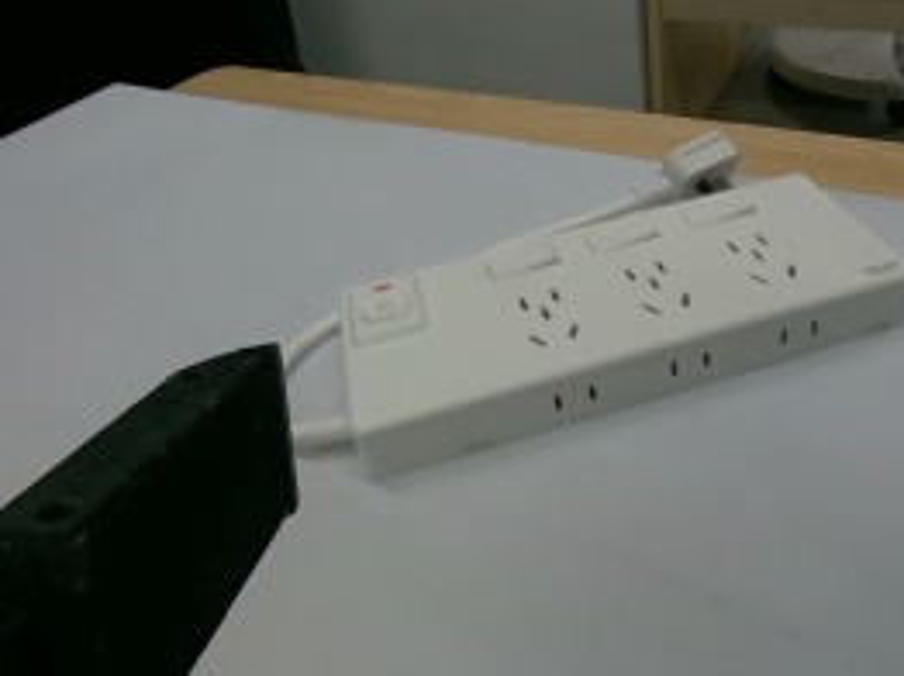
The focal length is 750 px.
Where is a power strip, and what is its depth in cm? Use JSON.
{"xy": [508, 343], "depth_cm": 27.2}
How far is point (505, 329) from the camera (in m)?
0.28
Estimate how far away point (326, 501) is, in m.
0.26
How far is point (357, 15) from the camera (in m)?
1.67
